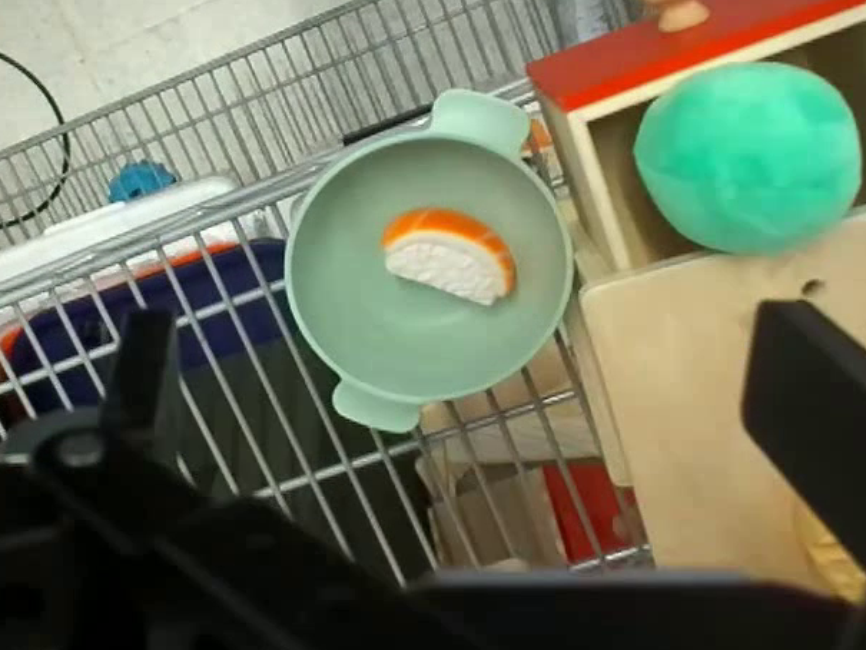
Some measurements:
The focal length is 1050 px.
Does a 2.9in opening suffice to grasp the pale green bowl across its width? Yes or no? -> no
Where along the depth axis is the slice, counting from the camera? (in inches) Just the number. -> 17.8
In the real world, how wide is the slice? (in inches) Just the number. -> 1.4
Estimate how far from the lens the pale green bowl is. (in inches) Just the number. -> 19.0
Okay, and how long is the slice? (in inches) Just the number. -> 2.3
